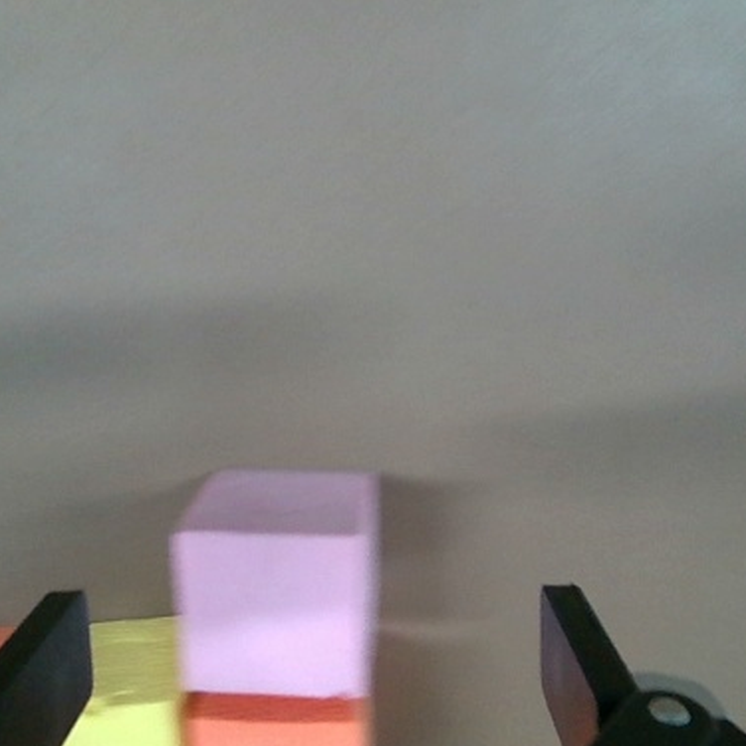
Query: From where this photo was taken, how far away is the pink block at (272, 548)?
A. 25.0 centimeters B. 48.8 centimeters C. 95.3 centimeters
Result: A
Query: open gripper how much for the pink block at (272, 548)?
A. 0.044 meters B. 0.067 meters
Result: B
